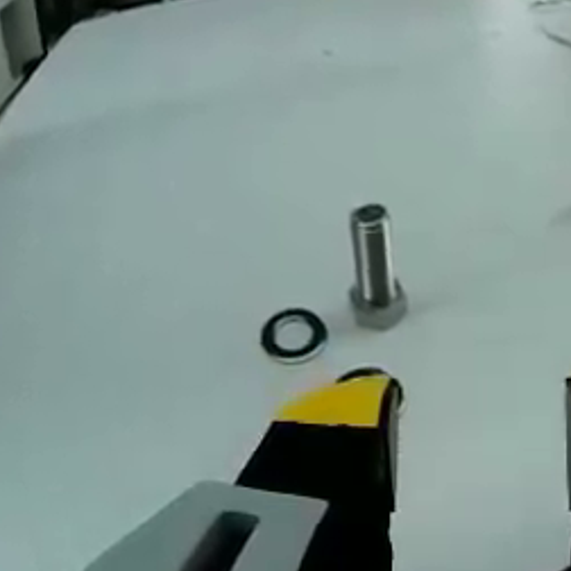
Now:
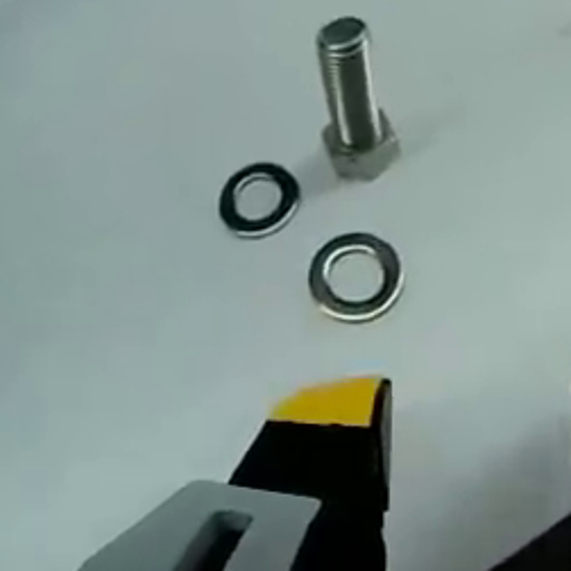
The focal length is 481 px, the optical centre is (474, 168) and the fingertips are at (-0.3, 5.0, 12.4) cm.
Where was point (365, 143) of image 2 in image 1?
[382, 301]
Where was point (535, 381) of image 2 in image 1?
[528, 485]
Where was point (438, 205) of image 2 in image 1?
[444, 355]
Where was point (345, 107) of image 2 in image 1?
[369, 272]
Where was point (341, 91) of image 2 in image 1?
[366, 259]
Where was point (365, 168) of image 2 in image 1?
[381, 321]
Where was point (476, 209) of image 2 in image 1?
[471, 358]
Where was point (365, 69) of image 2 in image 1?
[386, 244]
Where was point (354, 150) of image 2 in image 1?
[373, 306]
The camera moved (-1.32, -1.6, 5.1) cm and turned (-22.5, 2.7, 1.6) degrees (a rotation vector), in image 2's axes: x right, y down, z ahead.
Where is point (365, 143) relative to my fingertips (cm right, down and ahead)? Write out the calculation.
Match in image 1: (382, 301)
Lens distortion: too large to triangulate
Depth ~ 19.1 cm
Right of the camera = (x - centre x) * depth / focal length = (365 - 474) * 19.1 / 481 = -4.3 cm
Down from the camera = (y - centre y) * depth / focal length = (143 - 168) * 19.1 / 481 = -1.0 cm
Offset = (right, down, depth) - fingertips = (-4.3, -1.0, 19.1) - (-0.3, 5.0, 12.4) = (-4.0, -6.0, 6.7) cm
Between the fingers? no
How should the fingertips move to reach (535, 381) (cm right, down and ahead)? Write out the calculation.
Match in image 1: (528, 485)
Lens distortion: too large to triangulate
Depth ~ 15.9 cm
Right of the camera ~ 2.2 cm
Down from the camera ~ 7.6 cm
Offset = (right, down, depth) - fingertips = (2.2, 7.6, 15.9) - (-0.3, 5.0, 12.4) = (2.5, 2.6, 3.5) cm
Between the fingers? no
